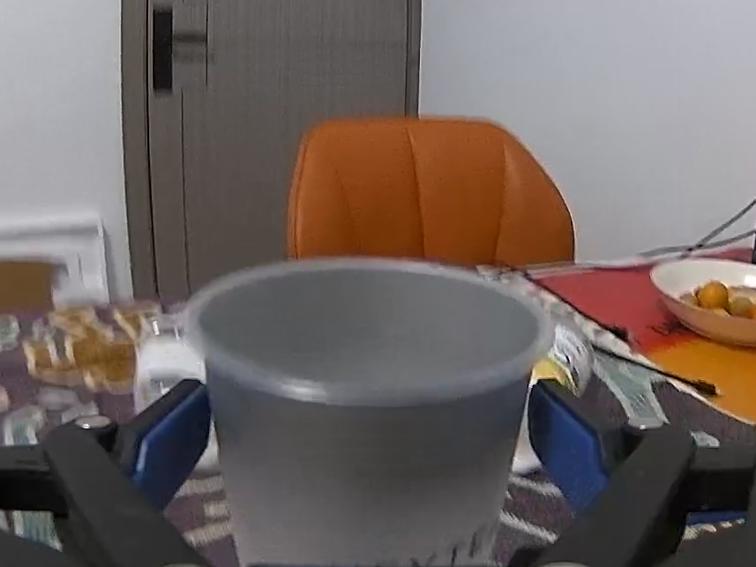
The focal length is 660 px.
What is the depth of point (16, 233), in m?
1.59
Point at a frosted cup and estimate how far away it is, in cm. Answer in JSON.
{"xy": [378, 447], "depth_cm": 11.2}
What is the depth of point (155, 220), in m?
1.75
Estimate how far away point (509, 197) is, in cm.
103.3
